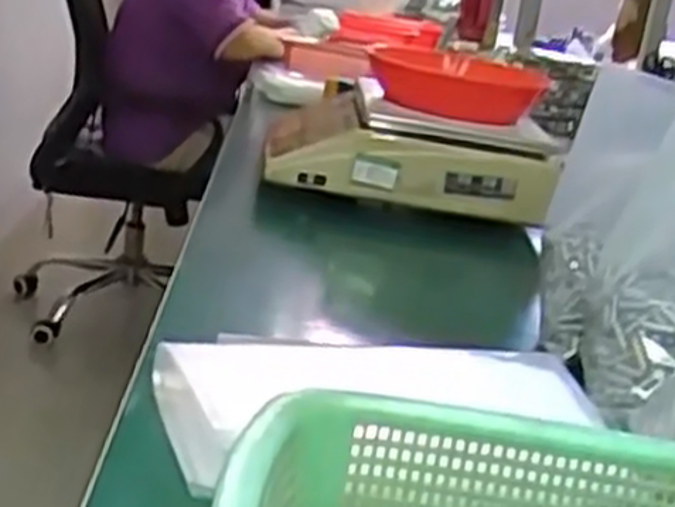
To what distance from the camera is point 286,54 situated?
203.0 cm

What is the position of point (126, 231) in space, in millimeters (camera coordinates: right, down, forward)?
(-571, -59, 2789)

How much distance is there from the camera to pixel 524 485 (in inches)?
19.43

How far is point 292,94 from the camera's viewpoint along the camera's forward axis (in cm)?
173.8

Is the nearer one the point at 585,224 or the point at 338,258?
the point at 585,224

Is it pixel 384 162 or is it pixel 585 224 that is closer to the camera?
pixel 585 224

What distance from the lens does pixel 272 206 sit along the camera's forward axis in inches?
44.81

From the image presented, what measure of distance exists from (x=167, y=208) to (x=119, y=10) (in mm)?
521

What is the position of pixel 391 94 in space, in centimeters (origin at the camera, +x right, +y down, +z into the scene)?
(6.2, -18.4, 118.8)

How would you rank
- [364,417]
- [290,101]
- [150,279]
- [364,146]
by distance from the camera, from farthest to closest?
[150,279] → [290,101] → [364,146] → [364,417]

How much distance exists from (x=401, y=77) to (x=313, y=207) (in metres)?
0.184

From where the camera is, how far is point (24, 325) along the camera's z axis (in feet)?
9.063

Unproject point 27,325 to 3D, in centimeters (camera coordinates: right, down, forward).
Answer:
(-83.1, 19.2, 275.7)

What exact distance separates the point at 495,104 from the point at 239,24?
118.9 cm

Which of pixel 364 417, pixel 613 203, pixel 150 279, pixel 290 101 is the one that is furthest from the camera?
pixel 150 279

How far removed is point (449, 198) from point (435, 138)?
0.227 ft

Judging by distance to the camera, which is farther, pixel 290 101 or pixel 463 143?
pixel 290 101

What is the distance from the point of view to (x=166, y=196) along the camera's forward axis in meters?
2.664

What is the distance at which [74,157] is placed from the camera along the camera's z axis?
2590 millimetres

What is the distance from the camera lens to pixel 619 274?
70.7 centimetres

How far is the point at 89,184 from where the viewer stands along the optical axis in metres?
2.692

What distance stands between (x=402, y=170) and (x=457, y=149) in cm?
6.4

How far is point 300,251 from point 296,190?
71mm
